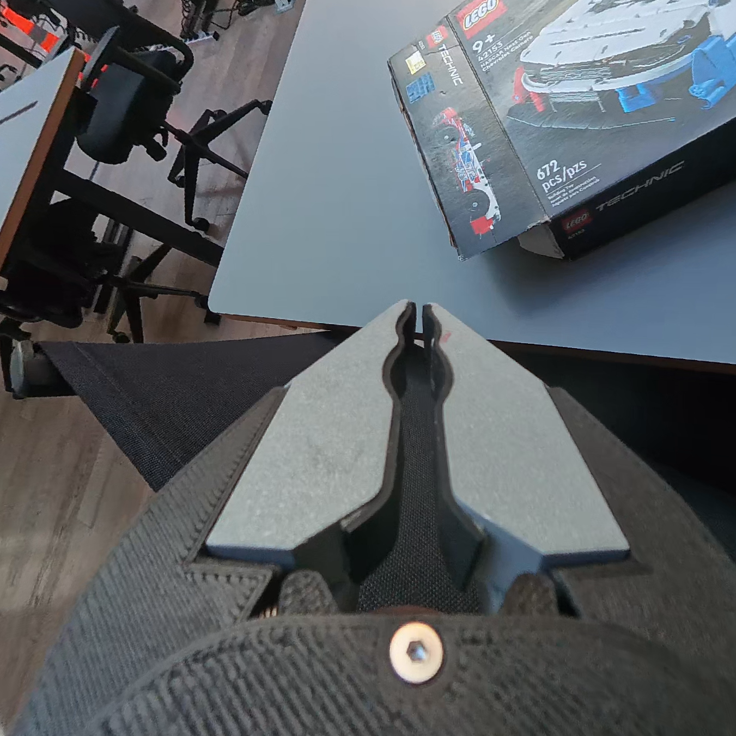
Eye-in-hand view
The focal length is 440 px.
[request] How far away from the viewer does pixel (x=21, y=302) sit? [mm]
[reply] 1623 mm
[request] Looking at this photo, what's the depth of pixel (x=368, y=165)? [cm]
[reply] 51.7 cm
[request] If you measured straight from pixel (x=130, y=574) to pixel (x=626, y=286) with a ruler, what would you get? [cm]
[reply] 35.2 cm
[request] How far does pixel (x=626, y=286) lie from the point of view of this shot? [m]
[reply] 0.313 m
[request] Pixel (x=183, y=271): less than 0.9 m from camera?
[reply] no
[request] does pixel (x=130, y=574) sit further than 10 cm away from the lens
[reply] no
